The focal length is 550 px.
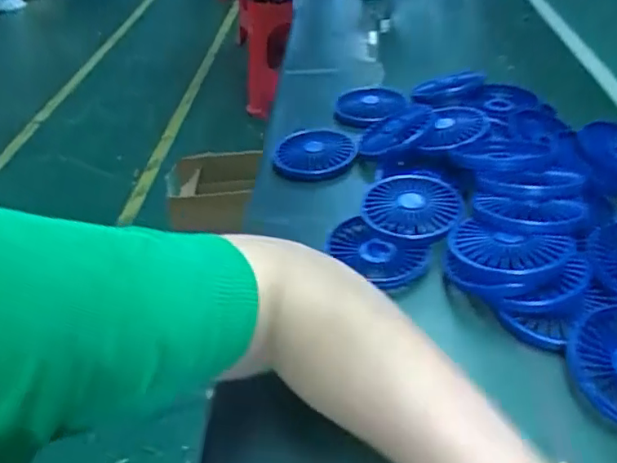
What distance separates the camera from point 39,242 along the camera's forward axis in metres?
0.23

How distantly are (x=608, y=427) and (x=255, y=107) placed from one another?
1700 mm

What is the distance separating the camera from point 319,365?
1.029 ft

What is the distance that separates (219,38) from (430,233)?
158.6 cm

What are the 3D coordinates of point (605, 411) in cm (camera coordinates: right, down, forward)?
(18.1, 10.9, 32.4)

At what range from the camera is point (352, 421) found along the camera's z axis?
1.005 ft

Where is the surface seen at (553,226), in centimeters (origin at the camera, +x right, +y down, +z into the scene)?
(18.1, -0.4, 39.5)

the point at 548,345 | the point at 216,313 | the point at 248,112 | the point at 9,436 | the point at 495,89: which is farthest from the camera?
the point at 248,112

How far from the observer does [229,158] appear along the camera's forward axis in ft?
4.51

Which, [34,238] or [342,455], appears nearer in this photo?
[34,238]

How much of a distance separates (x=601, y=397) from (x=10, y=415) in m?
0.32

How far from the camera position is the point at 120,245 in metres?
0.25

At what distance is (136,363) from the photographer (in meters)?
0.24

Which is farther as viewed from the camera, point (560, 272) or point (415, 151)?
point (415, 151)

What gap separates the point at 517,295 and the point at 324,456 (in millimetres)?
175

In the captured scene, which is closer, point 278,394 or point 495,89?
point 278,394

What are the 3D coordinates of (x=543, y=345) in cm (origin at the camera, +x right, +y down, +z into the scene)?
(16.3, 7.8, 37.0)

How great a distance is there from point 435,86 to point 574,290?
33.8cm

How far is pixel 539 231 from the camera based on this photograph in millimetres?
396

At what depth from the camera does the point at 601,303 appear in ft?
1.22

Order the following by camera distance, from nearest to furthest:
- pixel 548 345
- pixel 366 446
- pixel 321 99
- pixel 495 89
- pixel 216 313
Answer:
1. pixel 216 313
2. pixel 366 446
3. pixel 548 345
4. pixel 495 89
5. pixel 321 99

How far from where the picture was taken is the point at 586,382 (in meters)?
0.33

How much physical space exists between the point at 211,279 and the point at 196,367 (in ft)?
0.14
